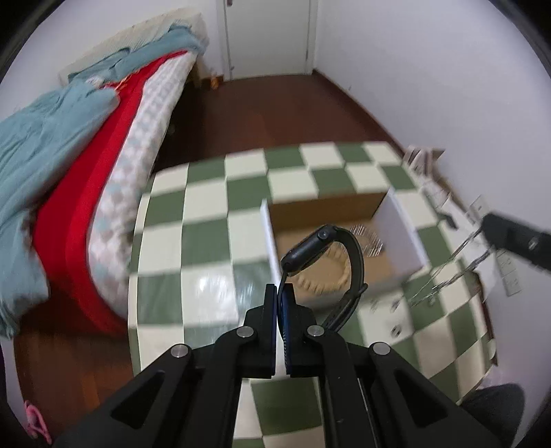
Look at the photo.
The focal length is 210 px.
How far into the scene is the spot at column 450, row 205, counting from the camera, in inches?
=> 26.3 inches from the camera.
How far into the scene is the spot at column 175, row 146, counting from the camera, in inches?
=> 43.9 inches from the camera.
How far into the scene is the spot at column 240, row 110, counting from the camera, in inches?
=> 52.4 inches from the camera.
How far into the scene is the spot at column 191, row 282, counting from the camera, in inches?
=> 10.5 inches from the camera.
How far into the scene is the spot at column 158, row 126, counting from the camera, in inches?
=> 20.3 inches from the camera.
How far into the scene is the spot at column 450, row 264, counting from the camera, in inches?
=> 11.0 inches from the camera.
